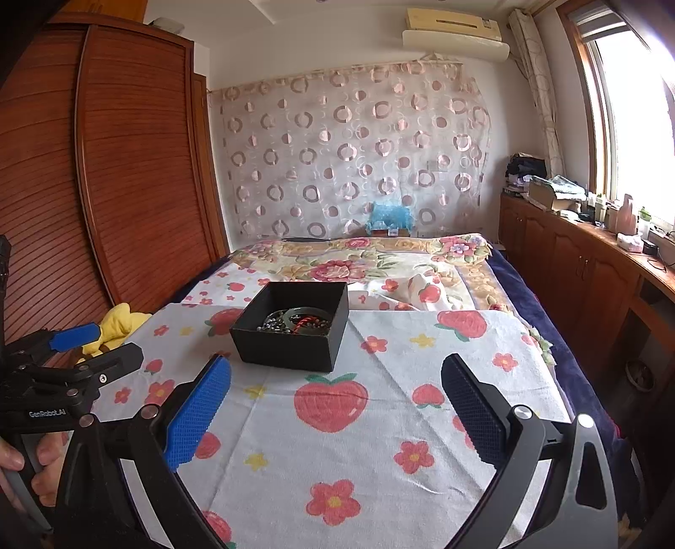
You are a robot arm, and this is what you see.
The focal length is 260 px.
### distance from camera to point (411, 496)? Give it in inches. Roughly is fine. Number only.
6

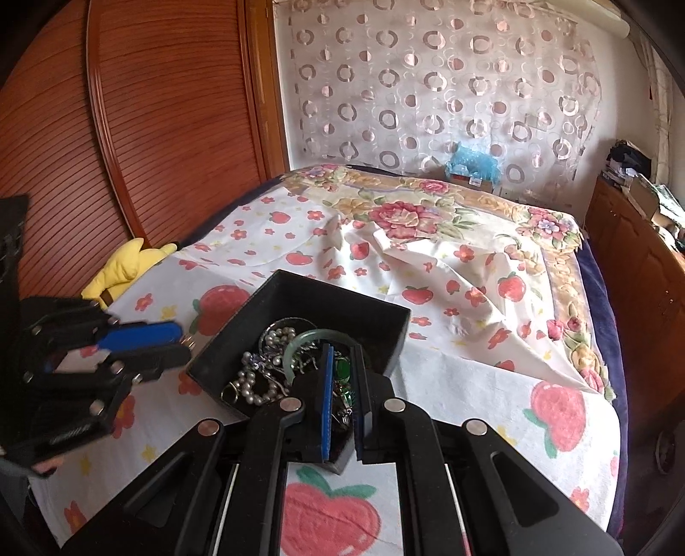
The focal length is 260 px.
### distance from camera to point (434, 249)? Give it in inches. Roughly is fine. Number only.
30

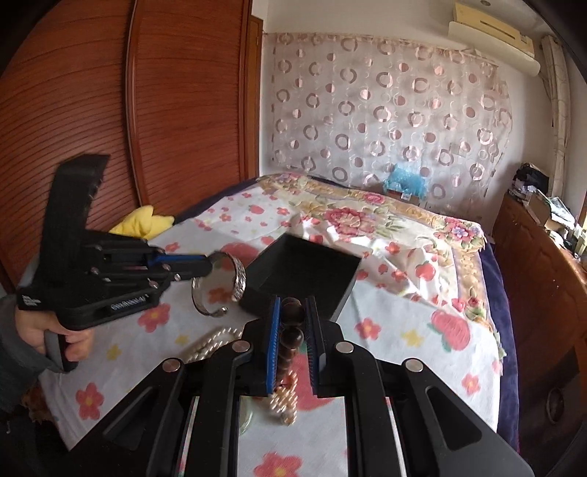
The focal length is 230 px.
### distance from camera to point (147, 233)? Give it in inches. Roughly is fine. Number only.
23

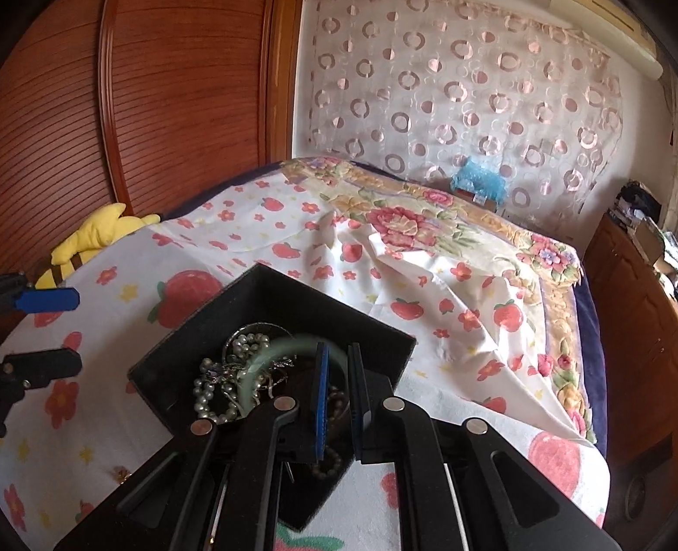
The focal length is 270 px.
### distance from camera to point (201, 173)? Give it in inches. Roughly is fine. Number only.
35

